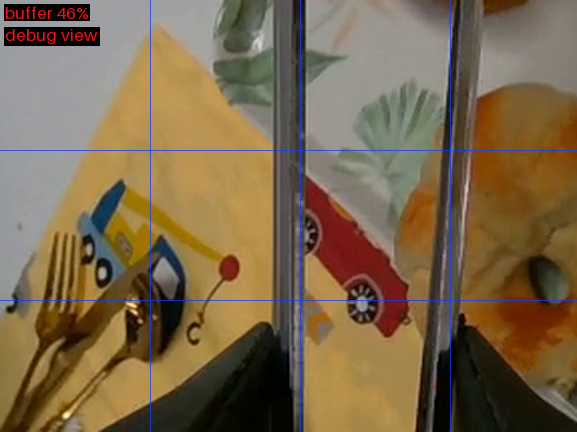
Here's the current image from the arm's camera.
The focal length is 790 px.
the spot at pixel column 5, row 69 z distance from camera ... 612 mm
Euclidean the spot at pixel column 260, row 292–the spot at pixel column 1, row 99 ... 306 mm
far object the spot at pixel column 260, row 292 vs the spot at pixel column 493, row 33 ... the spot at pixel column 260, row 292
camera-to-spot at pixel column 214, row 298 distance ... 432 mm
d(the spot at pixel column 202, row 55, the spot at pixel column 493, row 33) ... 191 mm
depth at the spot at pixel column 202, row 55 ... 463 mm
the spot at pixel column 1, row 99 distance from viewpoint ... 612 mm
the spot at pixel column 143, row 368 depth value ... 464 mm
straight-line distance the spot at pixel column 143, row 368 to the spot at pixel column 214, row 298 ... 69 mm
